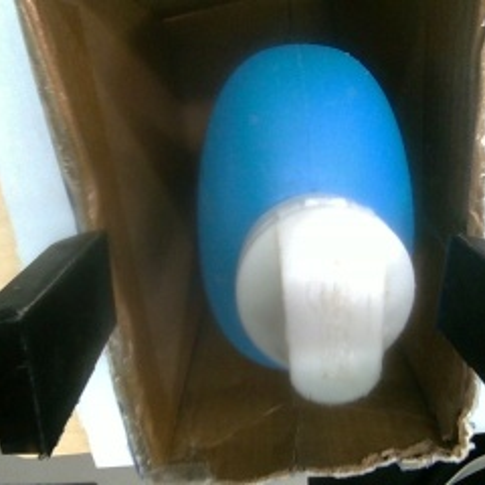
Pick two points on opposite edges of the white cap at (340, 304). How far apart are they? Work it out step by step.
True size ≈ 3.2 cm
Opposite edges: (238, 255), (398, 332)
Size in the image = √((398 − 238)² + (332 − 255)²) = 178 px
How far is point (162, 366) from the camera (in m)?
0.149
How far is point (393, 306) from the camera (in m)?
0.077
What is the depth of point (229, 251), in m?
0.096
